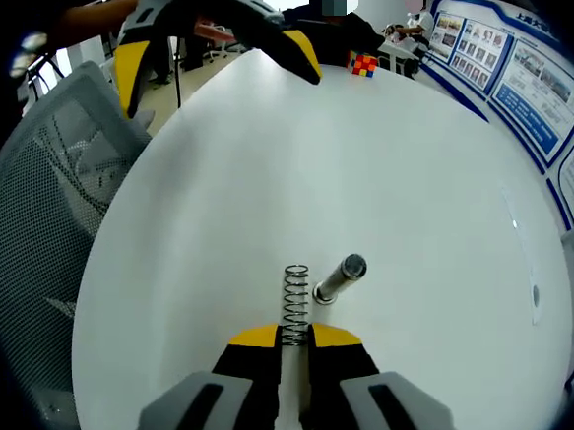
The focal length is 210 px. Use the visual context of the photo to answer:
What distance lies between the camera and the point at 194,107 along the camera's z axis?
10.10 inches

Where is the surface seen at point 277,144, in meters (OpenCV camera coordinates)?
(-0.011, -0.075, 0.211)

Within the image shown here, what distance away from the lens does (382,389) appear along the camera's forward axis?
4.1cm

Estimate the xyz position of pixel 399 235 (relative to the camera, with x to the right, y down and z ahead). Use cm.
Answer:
(9.7, 1.7, 16.0)

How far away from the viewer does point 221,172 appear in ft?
0.606

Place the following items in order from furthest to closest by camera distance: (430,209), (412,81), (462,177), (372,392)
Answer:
(412,81)
(462,177)
(430,209)
(372,392)

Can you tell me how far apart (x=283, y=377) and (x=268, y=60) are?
22.38 inches

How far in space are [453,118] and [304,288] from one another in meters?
0.552

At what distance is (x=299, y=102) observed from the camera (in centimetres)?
27.0

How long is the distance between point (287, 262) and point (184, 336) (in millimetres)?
90

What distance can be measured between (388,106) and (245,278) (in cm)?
35.9

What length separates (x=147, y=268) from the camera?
13.0 cm

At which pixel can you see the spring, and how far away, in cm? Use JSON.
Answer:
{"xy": [294, 303], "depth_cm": 12.6}

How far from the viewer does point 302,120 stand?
0.242m

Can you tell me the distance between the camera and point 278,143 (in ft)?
0.697

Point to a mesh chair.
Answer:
[36,231]

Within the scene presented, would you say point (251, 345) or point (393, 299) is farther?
point (393, 299)

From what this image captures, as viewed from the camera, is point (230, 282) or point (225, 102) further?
point (225, 102)

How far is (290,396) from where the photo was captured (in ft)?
0.302

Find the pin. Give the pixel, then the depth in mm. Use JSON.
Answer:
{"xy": [341, 277], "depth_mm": 86}
